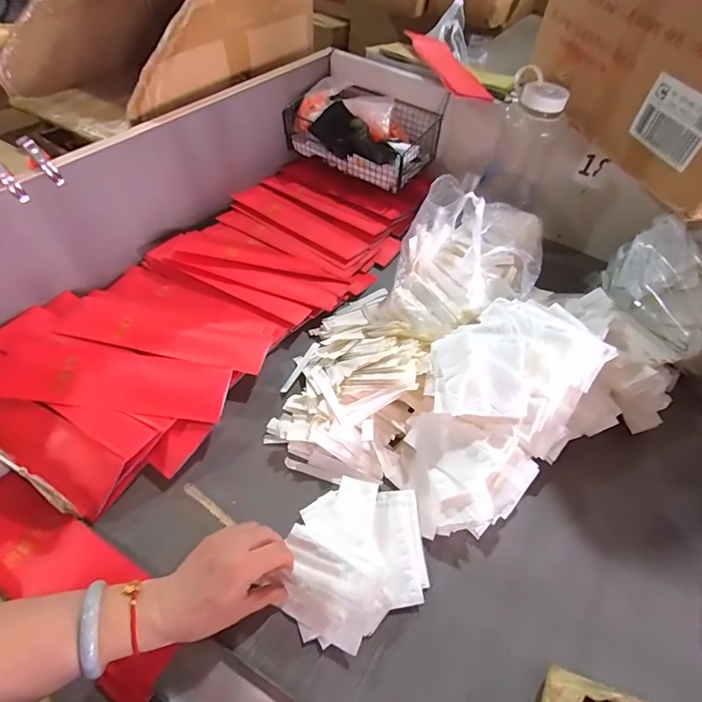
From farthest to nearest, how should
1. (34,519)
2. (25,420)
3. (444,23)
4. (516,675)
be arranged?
(444,23)
(25,420)
(34,519)
(516,675)

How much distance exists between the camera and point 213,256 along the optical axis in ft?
2.124

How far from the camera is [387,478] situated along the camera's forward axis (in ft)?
1.601

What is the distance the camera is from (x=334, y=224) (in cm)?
75.4

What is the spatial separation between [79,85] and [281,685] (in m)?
1.102

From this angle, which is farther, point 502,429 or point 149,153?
point 149,153

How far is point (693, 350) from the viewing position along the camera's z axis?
57.0 cm

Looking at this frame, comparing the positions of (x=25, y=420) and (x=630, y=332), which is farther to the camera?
(x=630, y=332)

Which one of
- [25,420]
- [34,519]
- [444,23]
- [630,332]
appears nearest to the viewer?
[34,519]

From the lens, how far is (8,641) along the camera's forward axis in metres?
0.294

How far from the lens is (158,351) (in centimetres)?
53.7

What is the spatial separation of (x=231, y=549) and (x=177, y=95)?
703mm

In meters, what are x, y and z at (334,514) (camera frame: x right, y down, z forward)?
(-0.018, 0.183, 0.454)

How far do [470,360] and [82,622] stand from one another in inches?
16.77

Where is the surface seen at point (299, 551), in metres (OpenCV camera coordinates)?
(-0.054, 0.208, 0.423)

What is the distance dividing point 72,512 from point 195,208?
0.515 metres

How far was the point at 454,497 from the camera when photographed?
44.7cm

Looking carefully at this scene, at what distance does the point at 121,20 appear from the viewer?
86.4 centimetres

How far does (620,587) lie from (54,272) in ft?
2.654

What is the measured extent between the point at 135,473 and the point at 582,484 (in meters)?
0.539

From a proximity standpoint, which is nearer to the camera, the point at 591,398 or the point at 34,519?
the point at 34,519

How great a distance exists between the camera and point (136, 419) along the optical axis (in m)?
0.477

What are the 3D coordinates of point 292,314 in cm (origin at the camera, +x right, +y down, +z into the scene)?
(-8.8, -5.5, 60.8)
